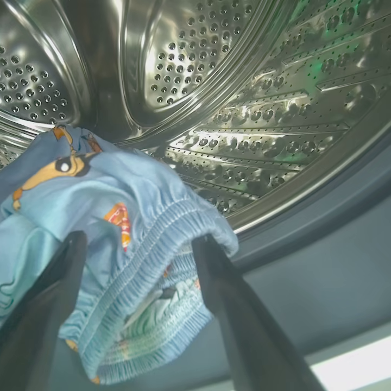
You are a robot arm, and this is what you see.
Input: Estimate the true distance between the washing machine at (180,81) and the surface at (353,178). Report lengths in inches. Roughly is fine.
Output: They're about 11 in apart.
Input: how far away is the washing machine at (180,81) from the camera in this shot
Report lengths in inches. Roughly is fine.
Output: It's about 14 in away.
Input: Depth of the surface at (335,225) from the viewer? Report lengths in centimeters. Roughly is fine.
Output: It's 15 cm away.
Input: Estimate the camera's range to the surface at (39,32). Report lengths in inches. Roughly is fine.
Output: Close to 11 in.
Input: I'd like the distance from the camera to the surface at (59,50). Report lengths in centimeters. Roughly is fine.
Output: 29 cm.
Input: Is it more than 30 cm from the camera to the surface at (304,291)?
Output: no
